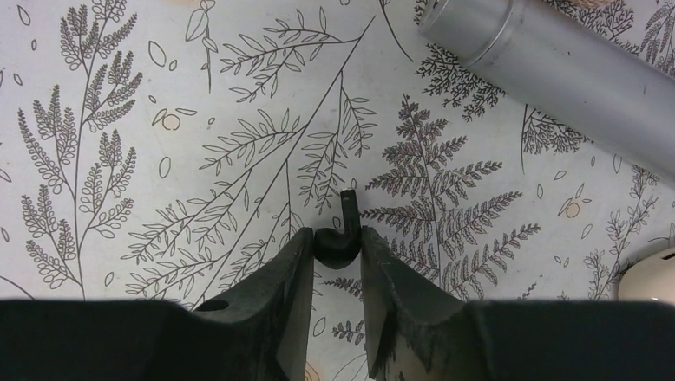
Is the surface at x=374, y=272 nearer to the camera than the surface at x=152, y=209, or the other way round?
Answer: The surface at x=374, y=272
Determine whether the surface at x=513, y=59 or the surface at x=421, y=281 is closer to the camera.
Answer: The surface at x=421, y=281
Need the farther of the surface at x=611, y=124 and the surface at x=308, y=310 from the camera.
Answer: The surface at x=611, y=124
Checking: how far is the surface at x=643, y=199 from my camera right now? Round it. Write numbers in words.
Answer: Eighteen centimetres
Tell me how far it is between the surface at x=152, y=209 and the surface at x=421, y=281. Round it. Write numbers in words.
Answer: Ten centimetres
